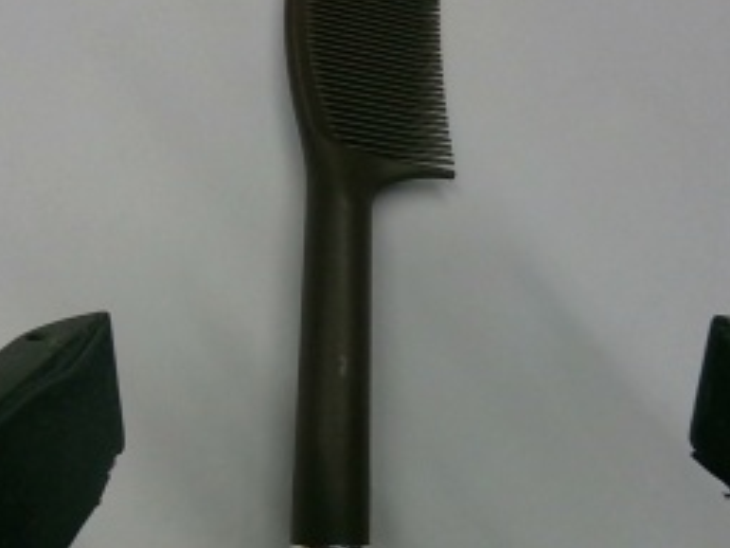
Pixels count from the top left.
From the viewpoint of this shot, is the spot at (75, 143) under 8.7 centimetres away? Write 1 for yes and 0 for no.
0

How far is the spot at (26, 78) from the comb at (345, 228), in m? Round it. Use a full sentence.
The actual distance between the spot at (26, 78) and the comb at (345, 228) is close to 0.10 metres.

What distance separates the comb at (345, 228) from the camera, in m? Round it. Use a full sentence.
Along the camera's viewing axis, the comb at (345, 228) is 0.17 metres out.

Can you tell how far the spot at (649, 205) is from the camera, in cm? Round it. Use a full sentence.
The estimated depth of the spot at (649, 205) from the camera is 20 centimetres.

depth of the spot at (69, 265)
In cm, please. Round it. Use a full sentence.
The range from the camera to the spot at (69, 265) is 16 centimetres.

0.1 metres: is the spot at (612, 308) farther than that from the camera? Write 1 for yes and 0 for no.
1

